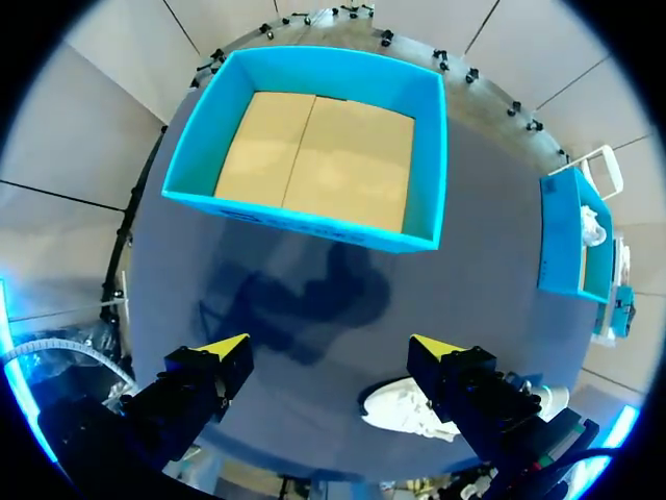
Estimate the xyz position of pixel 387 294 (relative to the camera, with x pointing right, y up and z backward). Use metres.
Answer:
(0.098, -0.068, -0.370)

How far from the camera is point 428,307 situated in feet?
1.211

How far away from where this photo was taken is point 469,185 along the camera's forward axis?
372 mm

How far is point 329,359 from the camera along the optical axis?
14.53 inches

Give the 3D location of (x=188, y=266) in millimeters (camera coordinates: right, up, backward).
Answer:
(-284, -22, -373)

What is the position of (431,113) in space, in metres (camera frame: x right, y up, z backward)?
(0.161, 0.228, -0.273)

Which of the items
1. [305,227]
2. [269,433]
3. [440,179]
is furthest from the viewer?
[269,433]

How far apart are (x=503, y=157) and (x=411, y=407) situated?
0.577 metres

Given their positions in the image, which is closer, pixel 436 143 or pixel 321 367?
pixel 436 143

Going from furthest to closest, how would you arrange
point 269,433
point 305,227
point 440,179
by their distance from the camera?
point 269,433
point 305,227
point 440,179

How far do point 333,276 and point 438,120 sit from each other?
0.987 feet

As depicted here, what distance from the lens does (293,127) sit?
372mm

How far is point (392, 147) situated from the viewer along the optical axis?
369mm

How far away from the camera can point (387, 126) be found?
36.9 cm

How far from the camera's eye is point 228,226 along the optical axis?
0.373 m

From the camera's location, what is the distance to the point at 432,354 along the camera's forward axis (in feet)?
0.264

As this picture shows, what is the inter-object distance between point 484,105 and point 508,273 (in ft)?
5.939

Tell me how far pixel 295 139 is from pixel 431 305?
0.402 m

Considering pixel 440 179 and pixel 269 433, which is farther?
pixel 269 433

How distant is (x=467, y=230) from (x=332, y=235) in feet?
0.888

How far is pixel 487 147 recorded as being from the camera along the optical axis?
0.374 meters

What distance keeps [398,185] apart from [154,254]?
528 millimetres

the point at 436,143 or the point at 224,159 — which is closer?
the point at 436,143
